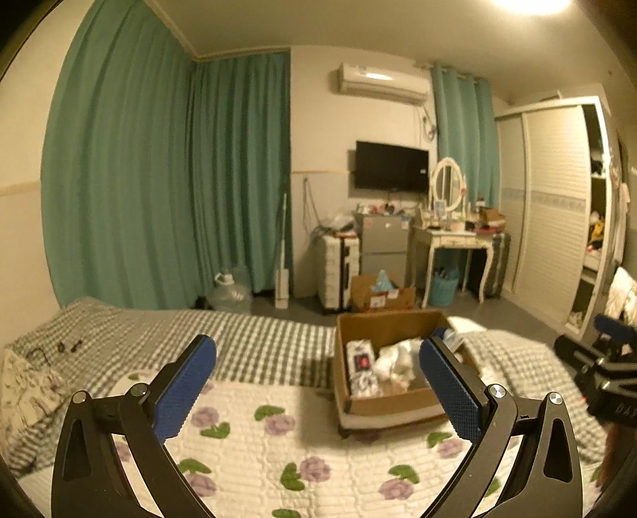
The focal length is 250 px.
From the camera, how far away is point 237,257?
86.02 inches

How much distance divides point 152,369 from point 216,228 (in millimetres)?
1898

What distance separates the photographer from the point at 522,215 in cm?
181.2

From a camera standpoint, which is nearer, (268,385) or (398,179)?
(268,385)

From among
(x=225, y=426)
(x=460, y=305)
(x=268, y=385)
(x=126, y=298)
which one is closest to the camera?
(x=225, y=426)

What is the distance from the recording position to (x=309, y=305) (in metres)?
2.190

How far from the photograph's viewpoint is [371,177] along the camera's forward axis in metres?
2.026

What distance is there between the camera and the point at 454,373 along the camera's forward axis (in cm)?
7.8

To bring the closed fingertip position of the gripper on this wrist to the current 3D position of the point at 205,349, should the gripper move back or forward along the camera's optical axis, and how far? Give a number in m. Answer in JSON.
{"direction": "back", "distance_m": 0.034}

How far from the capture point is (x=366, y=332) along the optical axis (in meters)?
0.458

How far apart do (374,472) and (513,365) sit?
374mm

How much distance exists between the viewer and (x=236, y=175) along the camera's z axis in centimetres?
199.4

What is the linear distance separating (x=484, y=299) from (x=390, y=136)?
1.873m

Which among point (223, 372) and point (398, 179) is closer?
point (223, 372)

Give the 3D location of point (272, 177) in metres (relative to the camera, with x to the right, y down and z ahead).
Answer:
(-0.402, -0.793, 2.056)

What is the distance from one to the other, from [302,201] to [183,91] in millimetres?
1543

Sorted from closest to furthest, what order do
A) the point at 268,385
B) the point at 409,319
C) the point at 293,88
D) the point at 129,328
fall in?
the point at 268,385
the point at 409,319
the point at 129,328
the point at 293,88

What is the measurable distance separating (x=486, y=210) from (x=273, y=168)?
6.785 feet

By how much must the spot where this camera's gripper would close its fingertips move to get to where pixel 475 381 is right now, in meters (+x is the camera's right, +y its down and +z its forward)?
(0.058, 0.007, -0.061)

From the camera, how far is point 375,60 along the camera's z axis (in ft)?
5.695

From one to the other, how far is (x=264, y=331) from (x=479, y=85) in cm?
319.7

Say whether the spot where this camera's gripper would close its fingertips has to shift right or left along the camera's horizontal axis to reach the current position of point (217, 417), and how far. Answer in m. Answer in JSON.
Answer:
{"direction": "left", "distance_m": 0.159}

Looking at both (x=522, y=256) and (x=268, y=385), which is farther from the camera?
(x=522, y=256)

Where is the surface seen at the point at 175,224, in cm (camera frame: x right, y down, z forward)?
(-110.8, -33.5, 167.1)

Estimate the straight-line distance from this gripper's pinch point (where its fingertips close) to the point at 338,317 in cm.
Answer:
31.5

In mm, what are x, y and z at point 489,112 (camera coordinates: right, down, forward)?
(1923, -1731, 1831)

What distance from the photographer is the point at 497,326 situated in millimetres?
1644
